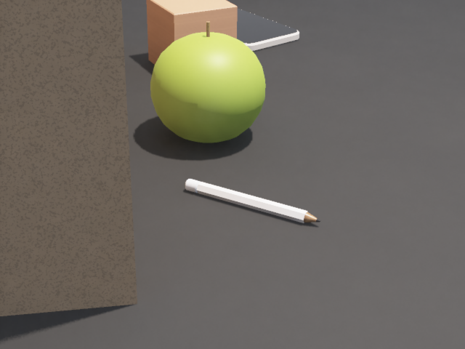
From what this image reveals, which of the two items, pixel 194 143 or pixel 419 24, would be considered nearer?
pixel 194 143

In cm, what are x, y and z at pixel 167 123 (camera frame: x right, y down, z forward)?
(-4.4, -3.5, 51.8)

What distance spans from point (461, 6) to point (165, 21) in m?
0.390

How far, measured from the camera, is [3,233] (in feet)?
1.135

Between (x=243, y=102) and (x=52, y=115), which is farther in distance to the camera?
(x=243, y=102)

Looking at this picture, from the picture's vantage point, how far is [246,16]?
784 mm

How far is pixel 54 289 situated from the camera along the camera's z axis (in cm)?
36.5

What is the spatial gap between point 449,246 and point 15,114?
9.69 inches

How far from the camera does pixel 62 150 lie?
1.089ft

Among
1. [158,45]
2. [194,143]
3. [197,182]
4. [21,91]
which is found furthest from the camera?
[158,45]

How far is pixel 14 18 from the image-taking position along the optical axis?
302 mm

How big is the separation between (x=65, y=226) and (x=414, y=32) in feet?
1.720

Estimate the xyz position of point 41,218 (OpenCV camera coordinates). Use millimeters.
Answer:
(-86, 20, 346)

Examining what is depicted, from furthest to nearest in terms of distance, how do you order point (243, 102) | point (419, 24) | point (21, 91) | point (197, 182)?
point (419, 24) → point (243, 102) → point (197, 182) → point (21, 91)

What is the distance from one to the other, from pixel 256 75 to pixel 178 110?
2.27 inches

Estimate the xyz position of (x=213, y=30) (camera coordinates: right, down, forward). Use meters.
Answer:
(-0.015, -0.120, 0.638)

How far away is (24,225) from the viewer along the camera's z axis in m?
0.346

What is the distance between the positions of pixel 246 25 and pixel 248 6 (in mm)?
97

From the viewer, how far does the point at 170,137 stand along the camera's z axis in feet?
1.789

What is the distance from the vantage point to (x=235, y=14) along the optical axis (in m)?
0.641

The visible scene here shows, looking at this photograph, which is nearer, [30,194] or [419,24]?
[30,194]

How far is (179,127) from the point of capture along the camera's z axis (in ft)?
1.680

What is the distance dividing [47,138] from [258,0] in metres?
0.581
